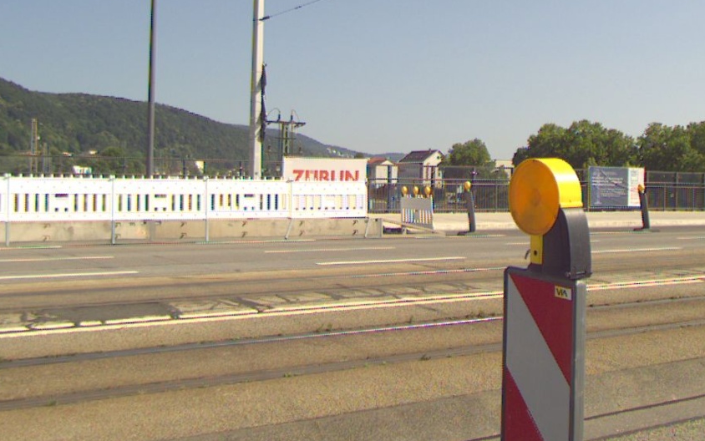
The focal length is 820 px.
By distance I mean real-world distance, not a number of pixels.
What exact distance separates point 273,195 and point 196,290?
12.1 meters

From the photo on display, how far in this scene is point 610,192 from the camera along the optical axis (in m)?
37.0

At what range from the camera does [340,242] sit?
1697 cm

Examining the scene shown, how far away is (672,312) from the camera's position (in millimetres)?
7461

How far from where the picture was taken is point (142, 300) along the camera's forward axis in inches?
311

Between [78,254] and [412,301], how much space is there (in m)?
8.20

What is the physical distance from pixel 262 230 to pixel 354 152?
10852 millimetres

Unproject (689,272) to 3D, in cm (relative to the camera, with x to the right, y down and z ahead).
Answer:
(422, 62, 1020)

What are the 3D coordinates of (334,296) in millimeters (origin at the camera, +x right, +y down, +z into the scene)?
(-165, 693, 7914)

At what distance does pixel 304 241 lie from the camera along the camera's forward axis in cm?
1715

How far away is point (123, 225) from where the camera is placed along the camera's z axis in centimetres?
1882

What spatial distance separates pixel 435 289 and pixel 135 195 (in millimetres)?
12096

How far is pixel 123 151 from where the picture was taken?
2695cm

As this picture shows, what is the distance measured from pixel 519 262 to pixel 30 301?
6429mm

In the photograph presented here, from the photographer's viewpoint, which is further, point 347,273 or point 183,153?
point 183,153

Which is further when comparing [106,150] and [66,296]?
[106,150]

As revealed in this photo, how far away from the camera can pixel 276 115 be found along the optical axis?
49.5 meters

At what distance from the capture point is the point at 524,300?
807 centimetres

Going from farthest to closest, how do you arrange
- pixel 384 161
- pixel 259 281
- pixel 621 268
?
1. pixel 384 161
2. pixel 621 268
3. pixel 259 281

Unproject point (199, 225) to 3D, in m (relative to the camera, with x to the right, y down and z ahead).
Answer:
(-3.60, 0.11, 19.62)

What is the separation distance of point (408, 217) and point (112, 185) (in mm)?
9227

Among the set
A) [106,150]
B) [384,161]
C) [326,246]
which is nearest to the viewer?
[326,246]

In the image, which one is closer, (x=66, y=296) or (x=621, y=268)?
(x=66, y=296)
